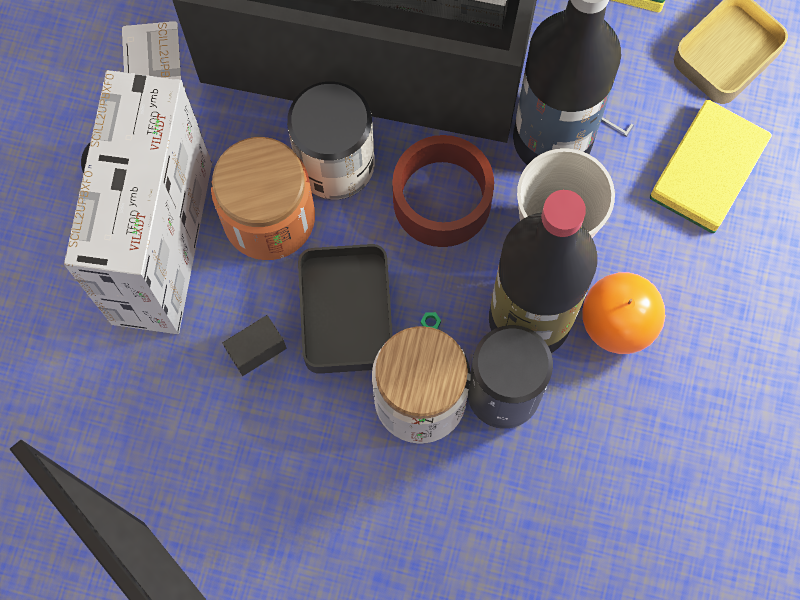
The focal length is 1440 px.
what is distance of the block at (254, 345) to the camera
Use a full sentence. The block at (254, 345) appears at a camera distance of 1.27 m.
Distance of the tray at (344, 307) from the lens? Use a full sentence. The camera is separated from the tray at (344, 307) by 1.32 m.
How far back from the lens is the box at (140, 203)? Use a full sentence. The box at (140, 203) is at a depth of 1.14 m.
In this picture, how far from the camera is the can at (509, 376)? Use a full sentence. In camera coordinates, the can at (509, 376) has a depth of 1.18 m.
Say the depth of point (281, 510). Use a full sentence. Point (281, 510) is at a depth of 1.27 m.
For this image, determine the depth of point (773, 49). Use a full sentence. The z-distance from the camera to point (773, 49) is 1.38 m.
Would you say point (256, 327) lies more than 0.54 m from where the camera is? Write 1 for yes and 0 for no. 1
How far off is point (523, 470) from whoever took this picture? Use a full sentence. From the lens, point (523, 470) is about 1.28 m away.
